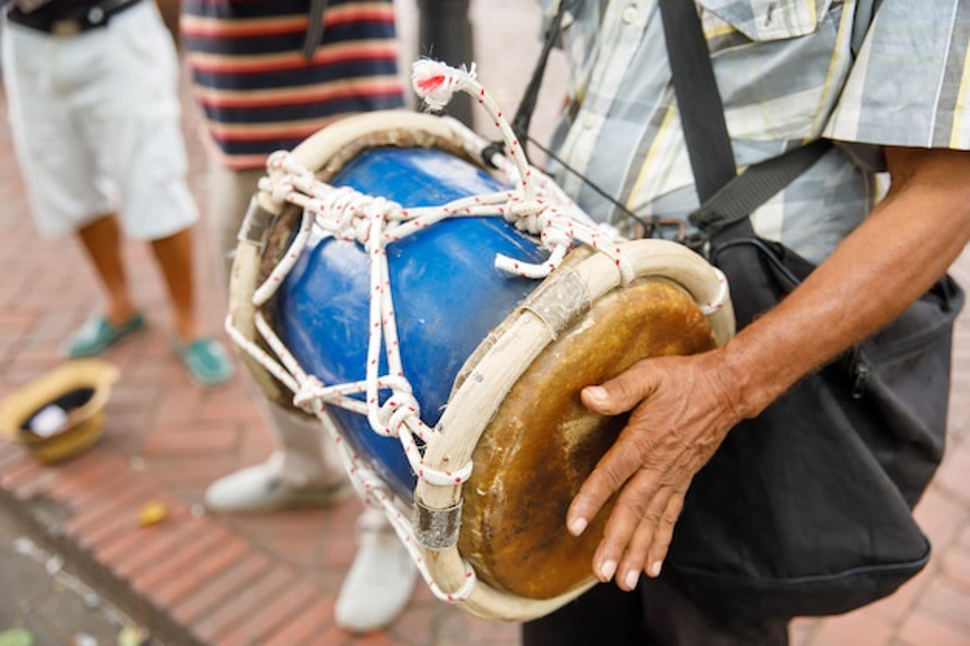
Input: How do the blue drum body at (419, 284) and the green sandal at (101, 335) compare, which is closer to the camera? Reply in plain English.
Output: The nearer one is the blue drum body.
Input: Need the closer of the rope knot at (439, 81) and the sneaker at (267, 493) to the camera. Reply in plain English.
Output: It looks like the rope knot is nearer.
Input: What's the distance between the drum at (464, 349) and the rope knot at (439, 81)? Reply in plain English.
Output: Best guess: 0.23 m.
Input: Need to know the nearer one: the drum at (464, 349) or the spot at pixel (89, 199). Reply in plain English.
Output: The drum at (464, 349) is closest.
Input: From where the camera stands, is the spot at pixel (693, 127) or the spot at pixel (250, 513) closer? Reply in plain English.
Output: The spot at pixel (693, 127).
